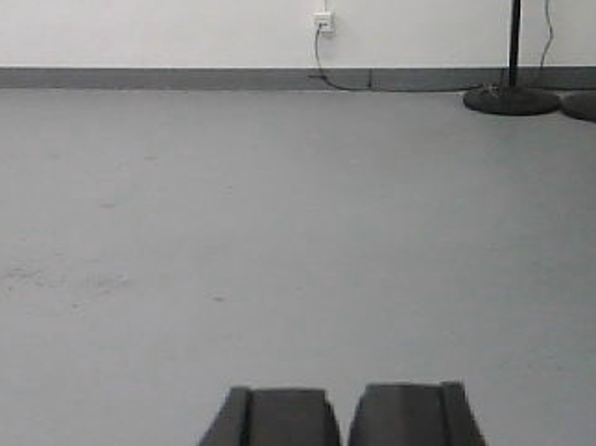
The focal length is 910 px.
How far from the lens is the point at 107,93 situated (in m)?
4.050

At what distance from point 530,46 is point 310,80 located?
96.4cm

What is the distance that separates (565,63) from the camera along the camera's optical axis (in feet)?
12.756

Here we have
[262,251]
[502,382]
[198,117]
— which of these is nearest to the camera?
[502,382]

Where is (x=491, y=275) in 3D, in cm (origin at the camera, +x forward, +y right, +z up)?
(225.1, 48.2, -13.1)

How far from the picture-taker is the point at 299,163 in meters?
3.101

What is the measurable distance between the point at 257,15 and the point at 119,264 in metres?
1.919

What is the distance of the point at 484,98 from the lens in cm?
373.2

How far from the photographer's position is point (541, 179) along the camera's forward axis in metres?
2.885

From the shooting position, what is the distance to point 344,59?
13.158 feet

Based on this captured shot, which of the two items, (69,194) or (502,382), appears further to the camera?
(69,194)

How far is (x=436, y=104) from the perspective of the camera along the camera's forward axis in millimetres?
3771

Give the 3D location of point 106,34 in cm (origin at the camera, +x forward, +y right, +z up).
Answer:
(407.4, -84.1, 83.3)

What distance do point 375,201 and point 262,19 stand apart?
1.535m

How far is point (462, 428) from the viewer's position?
13.4 centimetres

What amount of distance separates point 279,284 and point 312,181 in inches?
29.91

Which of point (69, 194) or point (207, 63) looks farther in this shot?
point (207, 63)

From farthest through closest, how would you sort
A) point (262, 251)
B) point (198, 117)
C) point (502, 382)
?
point (198, 117) > point (262, 251) > point (502, 382)

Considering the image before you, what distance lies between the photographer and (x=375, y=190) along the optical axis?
2.830 metres

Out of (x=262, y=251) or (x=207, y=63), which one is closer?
(x=262, y=251)

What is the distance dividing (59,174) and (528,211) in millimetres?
1520

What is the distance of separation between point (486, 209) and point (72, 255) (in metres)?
1.176

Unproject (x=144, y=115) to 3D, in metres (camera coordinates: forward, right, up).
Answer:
(3.707, -0.613, 0.434)
